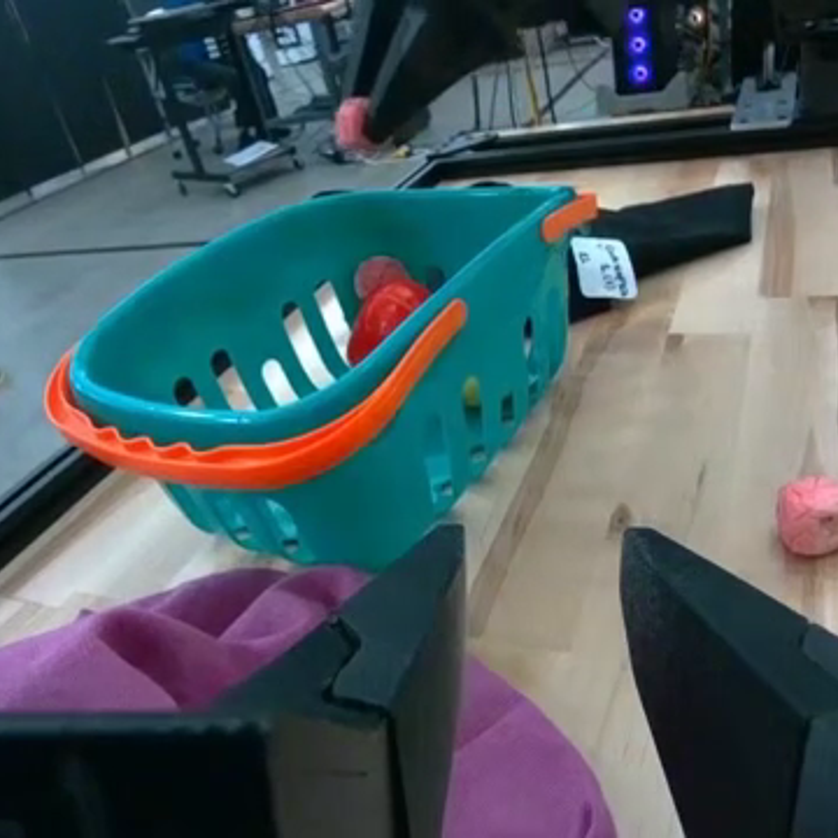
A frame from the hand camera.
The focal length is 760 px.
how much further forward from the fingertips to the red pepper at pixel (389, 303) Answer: 300 millimeters
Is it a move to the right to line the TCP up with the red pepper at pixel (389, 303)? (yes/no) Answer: no
